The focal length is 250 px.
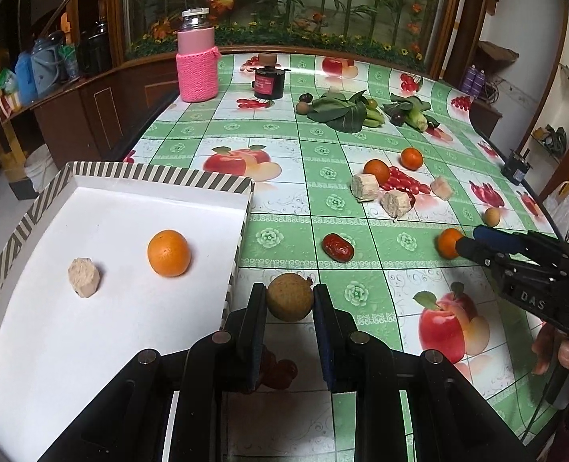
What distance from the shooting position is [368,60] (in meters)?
1.035

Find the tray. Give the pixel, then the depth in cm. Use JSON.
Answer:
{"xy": [163, 176], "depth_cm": 20.8}

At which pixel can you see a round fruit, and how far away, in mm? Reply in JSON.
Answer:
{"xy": [290, 297], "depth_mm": 108}

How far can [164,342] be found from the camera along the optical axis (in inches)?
5.46

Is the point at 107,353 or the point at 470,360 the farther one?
the point at 470,360

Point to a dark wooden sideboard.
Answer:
[71, 107]

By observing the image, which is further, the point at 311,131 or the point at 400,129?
the point at 400,129

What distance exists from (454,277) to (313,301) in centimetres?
17.7

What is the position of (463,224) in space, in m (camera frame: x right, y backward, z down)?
(0.225, -0.251, -0.009)

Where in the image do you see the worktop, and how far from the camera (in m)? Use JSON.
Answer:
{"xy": [323, 228], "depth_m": 0.227}

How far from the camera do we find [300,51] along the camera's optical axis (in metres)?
0.974

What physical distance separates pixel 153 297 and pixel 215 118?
303mm

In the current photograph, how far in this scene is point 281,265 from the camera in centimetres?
19.6

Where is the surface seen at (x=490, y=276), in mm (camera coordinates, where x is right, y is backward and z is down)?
(230, -201, 50)

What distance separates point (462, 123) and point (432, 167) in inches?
15.68

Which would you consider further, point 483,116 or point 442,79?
point 442,79

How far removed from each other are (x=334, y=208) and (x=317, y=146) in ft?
0.389

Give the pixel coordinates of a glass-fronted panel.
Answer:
[331, 8]

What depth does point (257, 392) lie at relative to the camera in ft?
0.434

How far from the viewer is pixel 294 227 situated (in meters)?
0.224

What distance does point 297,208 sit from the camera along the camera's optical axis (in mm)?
240

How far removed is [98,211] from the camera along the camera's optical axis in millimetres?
199
